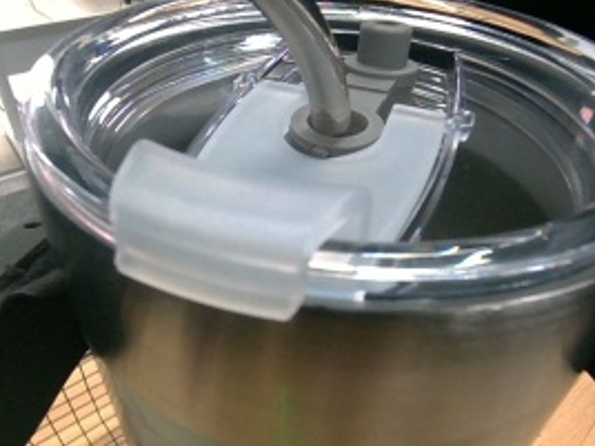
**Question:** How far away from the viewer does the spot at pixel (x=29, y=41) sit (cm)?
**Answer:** 155.3

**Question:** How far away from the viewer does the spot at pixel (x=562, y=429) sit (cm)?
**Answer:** 33.2

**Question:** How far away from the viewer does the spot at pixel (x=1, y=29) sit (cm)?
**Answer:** 148.6

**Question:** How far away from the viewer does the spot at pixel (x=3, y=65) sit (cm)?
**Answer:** 153.1

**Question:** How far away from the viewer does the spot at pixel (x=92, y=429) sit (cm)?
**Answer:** 31.5

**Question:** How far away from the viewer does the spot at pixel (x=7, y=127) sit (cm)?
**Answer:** 171.2

